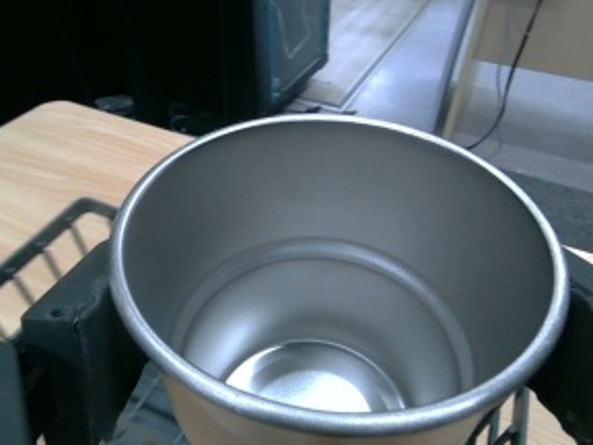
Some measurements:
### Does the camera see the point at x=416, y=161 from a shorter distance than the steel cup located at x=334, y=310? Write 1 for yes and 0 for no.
1

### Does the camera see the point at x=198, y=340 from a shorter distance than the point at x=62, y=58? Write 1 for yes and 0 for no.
1

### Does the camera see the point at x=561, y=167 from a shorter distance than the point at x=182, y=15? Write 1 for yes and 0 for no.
0

